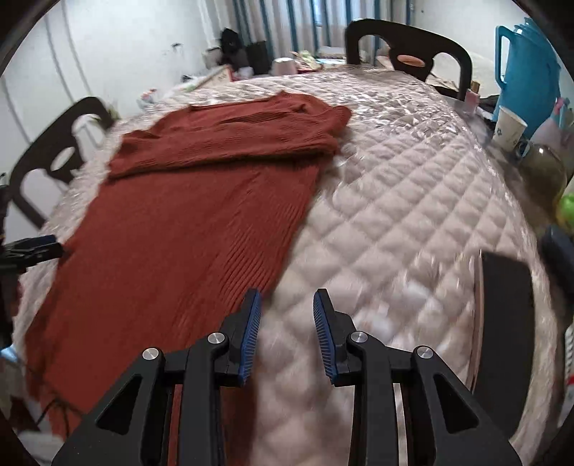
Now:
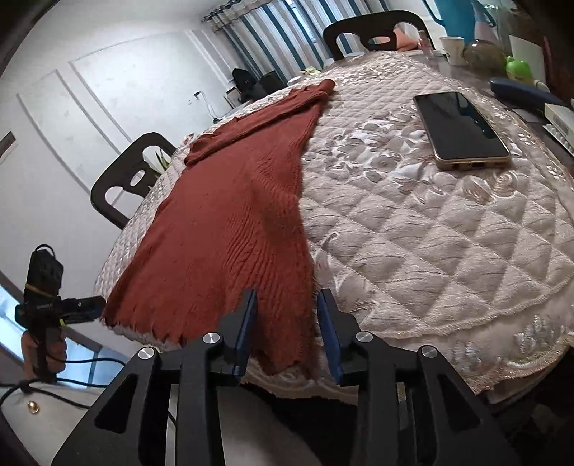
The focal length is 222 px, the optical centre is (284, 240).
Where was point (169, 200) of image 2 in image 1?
[71, 253]
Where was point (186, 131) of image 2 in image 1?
[149, 84]
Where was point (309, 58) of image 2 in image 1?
[307, 39]
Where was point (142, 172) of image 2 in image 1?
[69, 150]
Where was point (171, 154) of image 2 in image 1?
[106, 129]
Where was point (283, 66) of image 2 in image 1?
[276, 39]
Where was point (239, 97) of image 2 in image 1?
[218, 58]
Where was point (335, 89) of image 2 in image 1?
[348, 124]
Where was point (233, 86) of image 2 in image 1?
[217, 46]
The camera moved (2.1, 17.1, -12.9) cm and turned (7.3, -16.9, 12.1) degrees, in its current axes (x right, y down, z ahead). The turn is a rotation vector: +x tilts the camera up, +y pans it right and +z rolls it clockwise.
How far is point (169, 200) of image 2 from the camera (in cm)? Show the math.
Match in image 1: (71, 253)
Lens distortion: too large to triangulate
Depth by eye ≈ 37.7 cm
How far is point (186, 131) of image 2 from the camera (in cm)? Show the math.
Match in image 1: (149, 84)
Lens distortion: too large to triangulate
Depth by eye ≈ 211.9 cm
